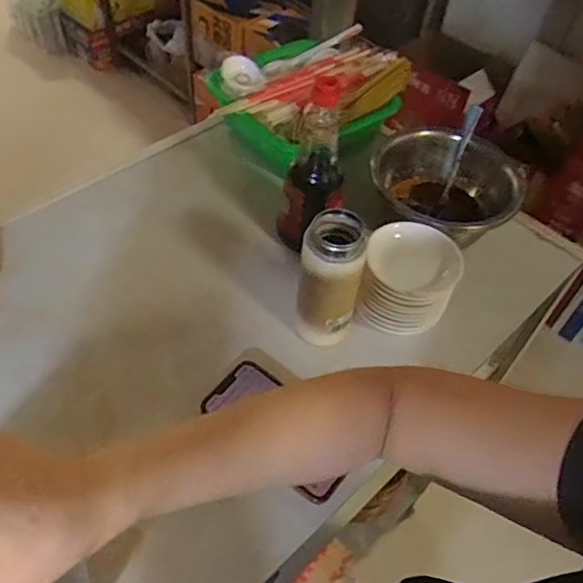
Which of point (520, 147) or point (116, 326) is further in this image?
point (520, 147)

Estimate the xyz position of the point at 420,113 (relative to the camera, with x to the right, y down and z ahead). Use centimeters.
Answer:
(34.7, -47.9, 156.1)

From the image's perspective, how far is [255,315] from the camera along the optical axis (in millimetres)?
631

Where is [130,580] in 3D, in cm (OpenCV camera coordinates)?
(-12.4, 22.3, 44.8)

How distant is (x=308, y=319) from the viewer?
0.581 m

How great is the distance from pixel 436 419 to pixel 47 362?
0.405 m

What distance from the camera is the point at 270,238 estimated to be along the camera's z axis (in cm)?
68.8

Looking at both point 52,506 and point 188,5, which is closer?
point 52,506

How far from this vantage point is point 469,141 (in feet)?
2.317

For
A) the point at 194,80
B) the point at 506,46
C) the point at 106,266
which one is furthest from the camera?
the point at 194,80

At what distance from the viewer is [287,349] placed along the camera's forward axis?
2.003ft

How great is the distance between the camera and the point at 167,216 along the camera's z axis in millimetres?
699

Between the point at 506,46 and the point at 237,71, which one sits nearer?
the point at 237,71

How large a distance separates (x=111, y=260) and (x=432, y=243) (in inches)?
13.90

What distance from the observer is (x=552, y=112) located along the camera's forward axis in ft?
4.839

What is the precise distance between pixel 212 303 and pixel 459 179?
0.349 m

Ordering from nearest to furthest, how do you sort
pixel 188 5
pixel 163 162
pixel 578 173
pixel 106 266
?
pixel 106 266 < pixel 163 162 < pixel 578 173 < pixel 188 5

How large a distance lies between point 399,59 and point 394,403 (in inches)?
20.12

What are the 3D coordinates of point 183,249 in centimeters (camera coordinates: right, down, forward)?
(-12.5, -4.9, 67.6)

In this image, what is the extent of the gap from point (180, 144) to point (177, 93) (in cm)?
150.0

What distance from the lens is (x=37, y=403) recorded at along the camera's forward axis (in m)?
0.561

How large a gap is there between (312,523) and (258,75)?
55.0cm

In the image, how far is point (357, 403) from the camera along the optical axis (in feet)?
1.198
